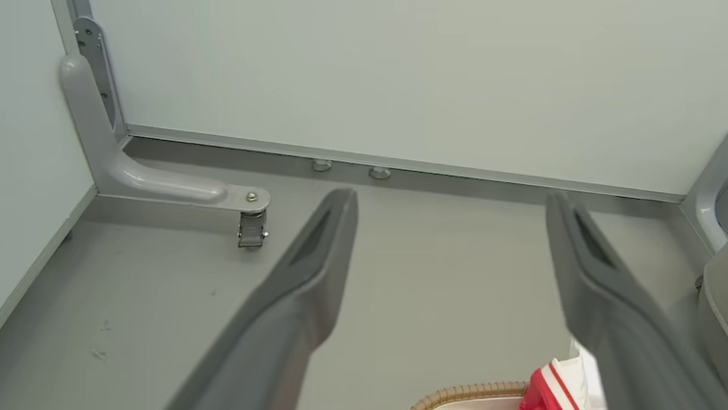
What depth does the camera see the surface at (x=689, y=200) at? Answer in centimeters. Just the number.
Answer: 76.0
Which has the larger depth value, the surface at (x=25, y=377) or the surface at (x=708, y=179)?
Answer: surface at (x=708, y=179)
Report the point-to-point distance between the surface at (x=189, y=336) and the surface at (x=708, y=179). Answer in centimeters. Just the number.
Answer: 83.2
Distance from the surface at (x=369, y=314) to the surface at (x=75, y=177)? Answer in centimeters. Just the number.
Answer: 39.0
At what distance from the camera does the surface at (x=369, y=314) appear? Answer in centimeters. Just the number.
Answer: 63.6
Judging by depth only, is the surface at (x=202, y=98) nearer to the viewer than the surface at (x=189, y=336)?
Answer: no
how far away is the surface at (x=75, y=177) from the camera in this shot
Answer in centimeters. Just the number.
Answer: 59.5
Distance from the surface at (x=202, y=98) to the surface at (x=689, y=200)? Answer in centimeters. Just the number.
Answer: 82.5
